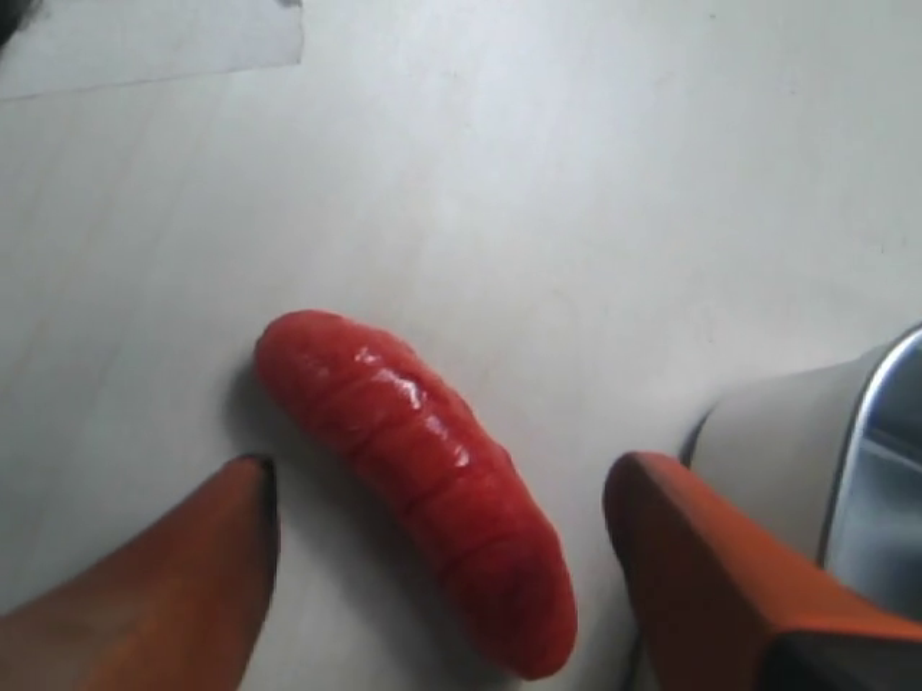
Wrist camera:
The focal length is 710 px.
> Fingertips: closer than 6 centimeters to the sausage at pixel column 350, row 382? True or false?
true
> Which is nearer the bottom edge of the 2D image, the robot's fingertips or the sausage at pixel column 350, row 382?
the robot's fingertips
